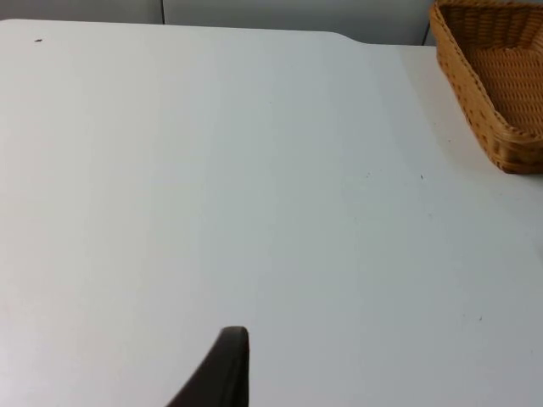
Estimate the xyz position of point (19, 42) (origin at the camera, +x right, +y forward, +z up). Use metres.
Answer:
(-0.339, 0.699, 0.227)

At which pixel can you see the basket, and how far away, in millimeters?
[501,93], 681 millimeters

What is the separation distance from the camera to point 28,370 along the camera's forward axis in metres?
0.40

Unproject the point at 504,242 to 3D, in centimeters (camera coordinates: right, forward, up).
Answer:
(22.9, 52.3, -3.0)

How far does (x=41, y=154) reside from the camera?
56.0 centimetres

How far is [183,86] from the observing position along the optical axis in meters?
0.66

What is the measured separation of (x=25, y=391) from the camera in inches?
15.48

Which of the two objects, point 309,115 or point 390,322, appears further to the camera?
point 309,115

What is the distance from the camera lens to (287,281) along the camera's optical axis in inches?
18.63

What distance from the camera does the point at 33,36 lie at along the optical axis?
71.0cm

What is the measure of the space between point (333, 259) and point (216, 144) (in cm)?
19.8

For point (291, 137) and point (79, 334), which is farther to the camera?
point (291, 137)

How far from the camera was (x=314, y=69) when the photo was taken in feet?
2.31

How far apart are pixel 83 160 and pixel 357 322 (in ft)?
1.09

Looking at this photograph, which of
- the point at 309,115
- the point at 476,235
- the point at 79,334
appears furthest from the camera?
the point at 309,115

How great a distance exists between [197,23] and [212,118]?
264 mm

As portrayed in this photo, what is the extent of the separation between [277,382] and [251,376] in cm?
2.1

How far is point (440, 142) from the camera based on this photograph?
2.031 feet
